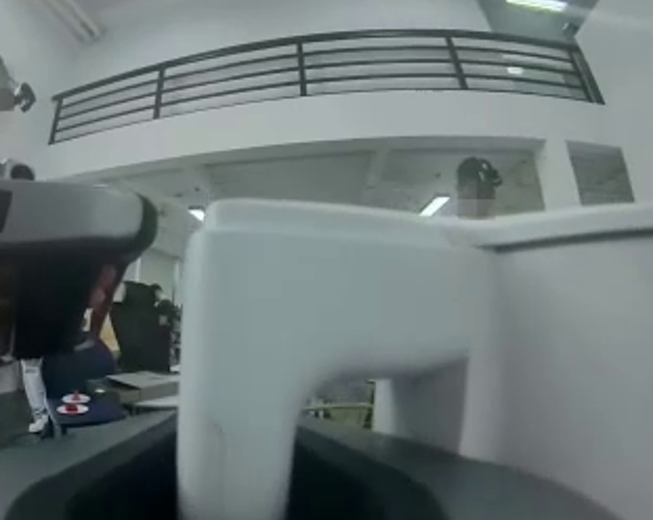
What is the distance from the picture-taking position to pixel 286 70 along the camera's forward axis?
8.853ft

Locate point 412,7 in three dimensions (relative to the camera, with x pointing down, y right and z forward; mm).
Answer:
(-2486, 982, 2753)

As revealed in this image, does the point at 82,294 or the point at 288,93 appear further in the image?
the point at 288,93

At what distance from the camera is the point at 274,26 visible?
273.4 centimetres

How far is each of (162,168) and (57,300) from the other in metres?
3.048

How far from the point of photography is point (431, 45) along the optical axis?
8.839 feet

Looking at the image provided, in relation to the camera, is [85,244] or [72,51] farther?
[72,51]

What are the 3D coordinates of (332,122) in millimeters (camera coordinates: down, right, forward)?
(-1113, 81, 2504)

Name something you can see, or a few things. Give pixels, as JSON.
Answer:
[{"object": "handle", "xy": [248, 418]}]

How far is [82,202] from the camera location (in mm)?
100

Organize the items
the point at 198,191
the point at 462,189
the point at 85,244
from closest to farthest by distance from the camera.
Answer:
1. the point at 85,244
2. the point at 462,189
3. the point at 198,191

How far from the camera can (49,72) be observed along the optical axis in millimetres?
2498

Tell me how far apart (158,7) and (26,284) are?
4400 mm

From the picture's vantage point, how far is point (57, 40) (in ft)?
8.246

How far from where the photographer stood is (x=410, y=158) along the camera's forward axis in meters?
3.077

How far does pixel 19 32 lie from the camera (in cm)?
197.9

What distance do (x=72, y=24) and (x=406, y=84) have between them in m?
3.945

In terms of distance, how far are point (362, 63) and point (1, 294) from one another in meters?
3.202
